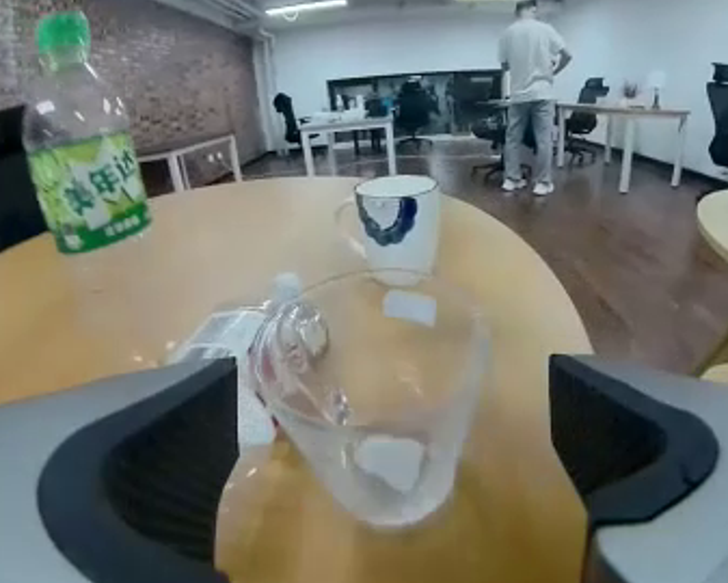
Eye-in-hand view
- the person @ <532, 91> camera distance (feet): 6.7
- front-most of the spot at <191, 301>, the spot at <605, 223>: spot at <191, 301>
- the spot at <582, 275> depth estimate (feet): 4.8
- depth of the spot at <588, 87> (feet): 10.0
